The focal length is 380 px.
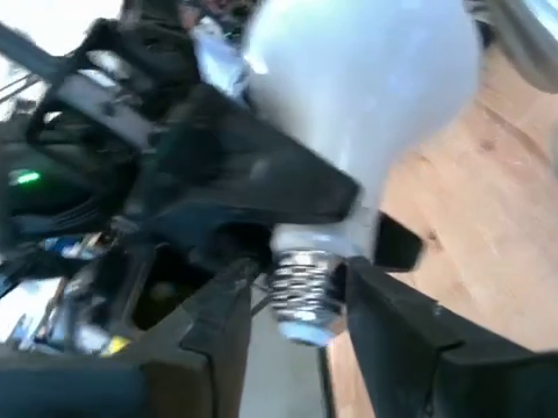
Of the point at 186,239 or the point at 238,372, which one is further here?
the point at 186,239

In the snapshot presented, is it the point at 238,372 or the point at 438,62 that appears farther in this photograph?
the point at 438,62

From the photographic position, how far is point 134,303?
16.0 cm

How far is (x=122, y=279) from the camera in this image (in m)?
0.163

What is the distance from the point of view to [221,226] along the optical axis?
0.130m

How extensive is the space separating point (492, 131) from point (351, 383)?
0.315m

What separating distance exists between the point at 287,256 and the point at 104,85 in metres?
0.093

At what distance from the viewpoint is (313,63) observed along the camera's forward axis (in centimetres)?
11.8

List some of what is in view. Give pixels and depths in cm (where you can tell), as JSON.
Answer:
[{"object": "thread", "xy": [301, 289]}, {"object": "globe", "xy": [363, 70], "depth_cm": 11.7}]

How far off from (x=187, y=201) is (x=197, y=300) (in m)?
0.058

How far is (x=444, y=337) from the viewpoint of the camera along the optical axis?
0.063 m

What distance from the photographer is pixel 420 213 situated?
452 mm

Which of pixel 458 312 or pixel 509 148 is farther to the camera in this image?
pixel 509 148

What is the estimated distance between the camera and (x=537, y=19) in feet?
0.673

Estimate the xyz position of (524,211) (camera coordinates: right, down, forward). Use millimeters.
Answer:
(218, 3, 340)

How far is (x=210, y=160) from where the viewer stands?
5.11 inches

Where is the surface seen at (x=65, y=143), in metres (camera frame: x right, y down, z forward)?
(-0.077, -0.024, 0.133)

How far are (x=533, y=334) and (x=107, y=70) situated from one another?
32.9 cm
